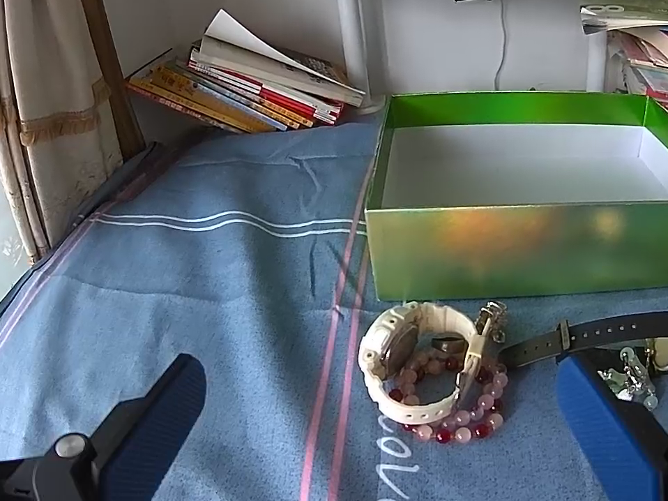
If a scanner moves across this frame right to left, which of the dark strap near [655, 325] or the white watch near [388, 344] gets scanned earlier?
The dark strap

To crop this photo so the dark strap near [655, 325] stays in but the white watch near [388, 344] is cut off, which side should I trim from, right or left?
Left

